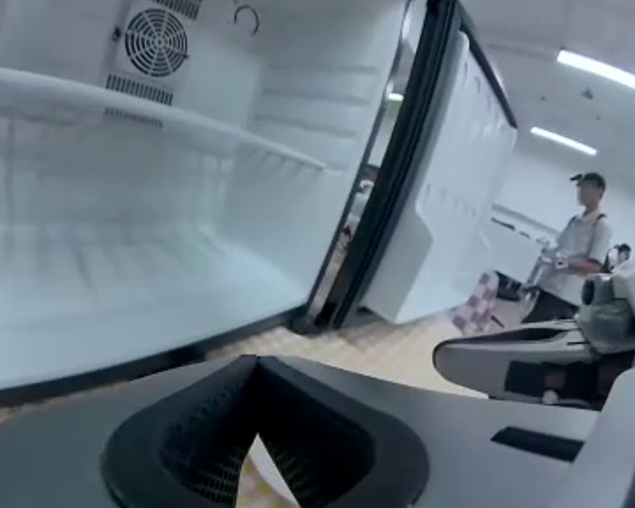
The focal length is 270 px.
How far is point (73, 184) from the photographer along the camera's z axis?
216mm

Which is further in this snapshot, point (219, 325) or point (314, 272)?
point (314, 272)

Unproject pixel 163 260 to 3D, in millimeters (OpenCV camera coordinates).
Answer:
(-184, 11, 285)

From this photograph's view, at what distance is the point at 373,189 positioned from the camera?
0.315m

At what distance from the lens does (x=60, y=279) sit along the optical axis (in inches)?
6.76

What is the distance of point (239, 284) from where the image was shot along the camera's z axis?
320 mm

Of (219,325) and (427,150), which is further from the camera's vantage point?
(427,150)

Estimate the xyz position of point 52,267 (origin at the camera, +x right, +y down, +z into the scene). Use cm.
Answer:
(-24.9, 2.0, 17.5)

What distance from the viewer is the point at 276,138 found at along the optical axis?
0.357 metres

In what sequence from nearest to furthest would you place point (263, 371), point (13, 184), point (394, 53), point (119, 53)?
1. point (263, 371)
2. point (13, 184)
3. point (119, 53)
4. point (394, 53)

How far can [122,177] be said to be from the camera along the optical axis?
265 millimetres

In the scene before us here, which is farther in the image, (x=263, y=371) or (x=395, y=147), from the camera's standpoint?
(x=395, y=147)

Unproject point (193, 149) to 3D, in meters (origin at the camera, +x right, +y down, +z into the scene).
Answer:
(-0.173, -0.151, 0.332)

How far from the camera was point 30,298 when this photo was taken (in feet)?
0.447

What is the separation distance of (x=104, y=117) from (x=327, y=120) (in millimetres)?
272

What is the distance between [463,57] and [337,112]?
0.176 metres

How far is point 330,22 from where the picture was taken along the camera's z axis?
0.290 metres

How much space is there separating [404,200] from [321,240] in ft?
0.364

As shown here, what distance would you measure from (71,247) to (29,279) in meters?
0.074

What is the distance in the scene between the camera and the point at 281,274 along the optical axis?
1.210 feet

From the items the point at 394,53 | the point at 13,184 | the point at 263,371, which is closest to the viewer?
the point at 263,371

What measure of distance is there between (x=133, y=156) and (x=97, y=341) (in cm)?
23.4

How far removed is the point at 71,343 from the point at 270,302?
215mm
